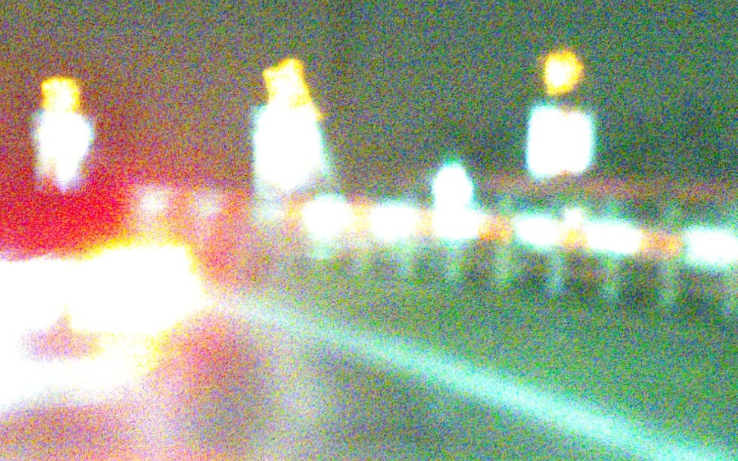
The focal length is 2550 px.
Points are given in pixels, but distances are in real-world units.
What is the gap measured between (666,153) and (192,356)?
44.8 ft

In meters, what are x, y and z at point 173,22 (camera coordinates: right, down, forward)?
(-3.04, -3.21, 39.63)

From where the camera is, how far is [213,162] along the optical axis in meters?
32.5

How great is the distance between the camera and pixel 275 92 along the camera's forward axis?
107 feet

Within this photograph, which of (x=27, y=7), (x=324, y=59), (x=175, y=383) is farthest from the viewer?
(x=27, y=7)

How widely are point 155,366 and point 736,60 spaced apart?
45.9 feet

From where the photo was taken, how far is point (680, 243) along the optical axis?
21.6 meters

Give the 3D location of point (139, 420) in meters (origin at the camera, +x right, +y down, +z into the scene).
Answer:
(-1.06, 0.87, 11.76)

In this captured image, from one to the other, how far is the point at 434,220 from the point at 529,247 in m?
2.59

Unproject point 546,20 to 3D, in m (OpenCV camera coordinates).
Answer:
(1.73, -2.04, 24.97)

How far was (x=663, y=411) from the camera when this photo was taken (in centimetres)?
1384

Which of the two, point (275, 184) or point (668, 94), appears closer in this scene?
point (668, 94)

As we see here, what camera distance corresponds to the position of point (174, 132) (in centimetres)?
3965

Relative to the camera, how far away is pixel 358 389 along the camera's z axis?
32.6 m

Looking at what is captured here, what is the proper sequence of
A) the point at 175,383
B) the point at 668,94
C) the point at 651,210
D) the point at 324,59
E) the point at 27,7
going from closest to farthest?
the point at 175,383, the point at 651,210, the point at 668,94, the point at 324,59, the point at 27,7

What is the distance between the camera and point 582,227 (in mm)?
24715

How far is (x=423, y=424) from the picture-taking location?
13.5 m

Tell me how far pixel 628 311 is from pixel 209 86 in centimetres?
1175

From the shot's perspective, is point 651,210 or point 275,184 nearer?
point 651,210

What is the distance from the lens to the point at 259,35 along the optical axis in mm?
32420

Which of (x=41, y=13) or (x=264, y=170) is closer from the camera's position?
(x=264, y=170)

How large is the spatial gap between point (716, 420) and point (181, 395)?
3323mm

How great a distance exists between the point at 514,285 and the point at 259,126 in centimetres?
802
